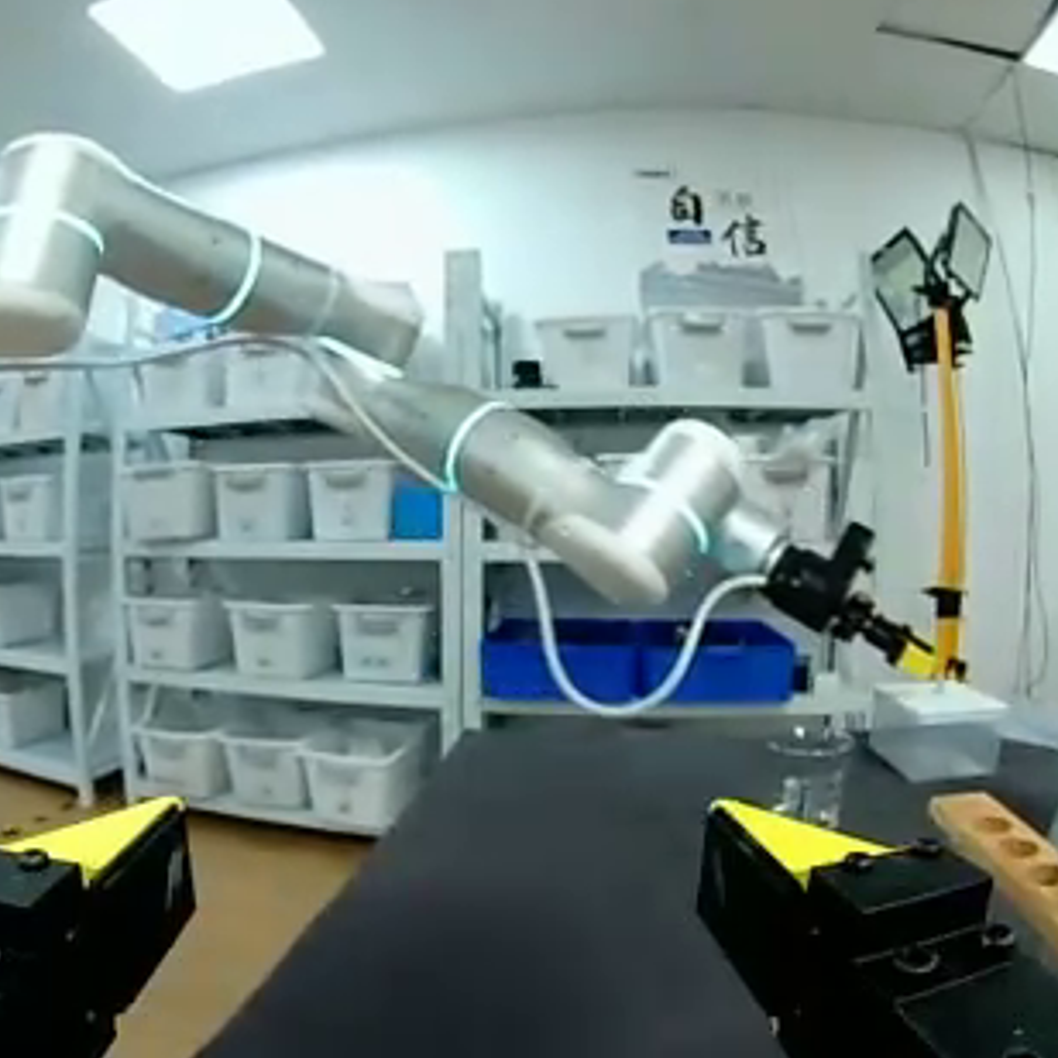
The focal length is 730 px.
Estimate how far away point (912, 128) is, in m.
2.078
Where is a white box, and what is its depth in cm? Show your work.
Pixel: (279, 637)
Opposite edges: (231, 640), (334, 640)
Apparent size = 334 - 231 = 103 px
True size ~ 32.4 cm
Depth = focal length * true size / apparent size = 730 * 32.4 / 103 = 229.6 cm
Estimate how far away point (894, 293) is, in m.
1.846
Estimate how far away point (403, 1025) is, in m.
0.278
